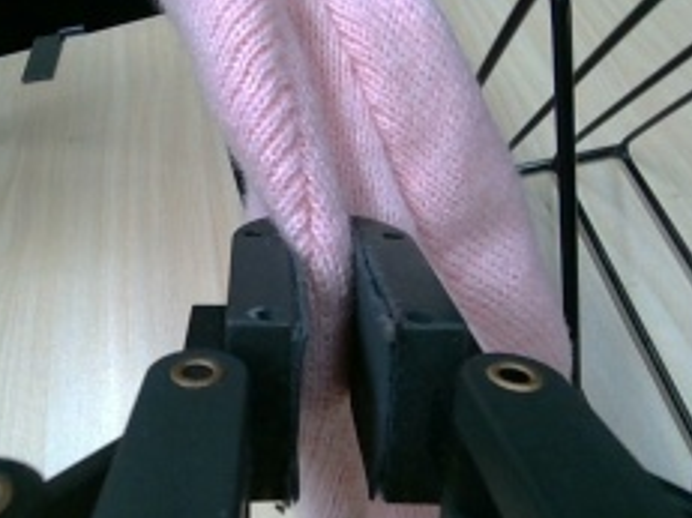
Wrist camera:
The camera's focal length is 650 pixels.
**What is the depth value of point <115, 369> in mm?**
283

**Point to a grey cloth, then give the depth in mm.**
Not visible.

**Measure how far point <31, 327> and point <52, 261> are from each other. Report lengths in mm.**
38

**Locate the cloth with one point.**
<366, 88>

